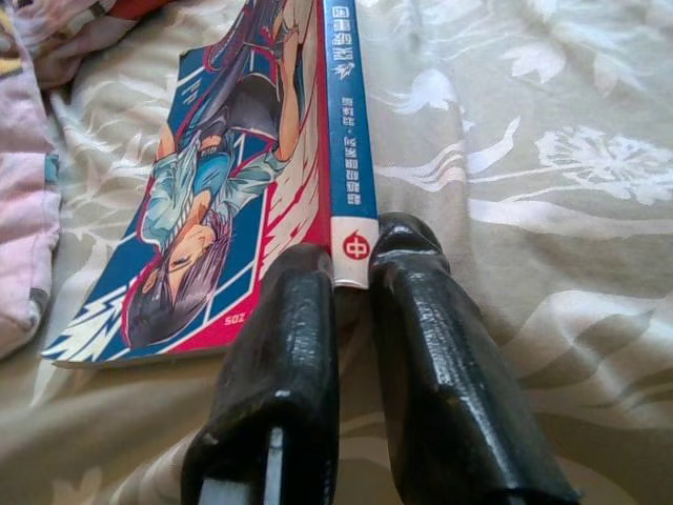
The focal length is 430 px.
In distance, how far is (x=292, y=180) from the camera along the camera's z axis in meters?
0.158

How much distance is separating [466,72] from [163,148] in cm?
18.0

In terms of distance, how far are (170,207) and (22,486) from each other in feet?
0.436

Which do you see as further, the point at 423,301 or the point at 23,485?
the point at 23,485

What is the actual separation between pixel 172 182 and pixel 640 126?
0.754 feet

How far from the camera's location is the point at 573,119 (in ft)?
0.634

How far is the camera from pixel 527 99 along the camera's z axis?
0.685 feet

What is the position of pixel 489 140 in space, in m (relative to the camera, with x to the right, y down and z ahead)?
(0.072, -0.050, 0.195)

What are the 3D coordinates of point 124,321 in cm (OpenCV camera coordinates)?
(-9.2, 3.2, 18.4)

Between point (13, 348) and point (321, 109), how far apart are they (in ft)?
0.566

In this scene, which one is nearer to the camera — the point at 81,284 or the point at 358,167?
the point at 358,167

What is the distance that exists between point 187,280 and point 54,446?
3.30 inches

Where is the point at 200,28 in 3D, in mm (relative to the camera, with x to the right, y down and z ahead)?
(-108, -177, 339)

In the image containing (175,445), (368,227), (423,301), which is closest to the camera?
(423,301)

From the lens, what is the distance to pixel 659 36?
0.218 m

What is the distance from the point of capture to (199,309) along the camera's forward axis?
0.164m

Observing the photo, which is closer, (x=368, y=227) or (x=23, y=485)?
(x=368, y=227)

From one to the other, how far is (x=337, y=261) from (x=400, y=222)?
0.053 feet

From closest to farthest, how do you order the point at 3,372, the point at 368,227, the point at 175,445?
1. the point at 368,227
2. the point at 175,445
3. the point at 3,372

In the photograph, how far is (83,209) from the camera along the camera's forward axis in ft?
0.772

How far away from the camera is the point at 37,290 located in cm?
20.4

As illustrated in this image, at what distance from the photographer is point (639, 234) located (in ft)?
0.465

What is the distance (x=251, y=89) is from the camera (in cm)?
22.2
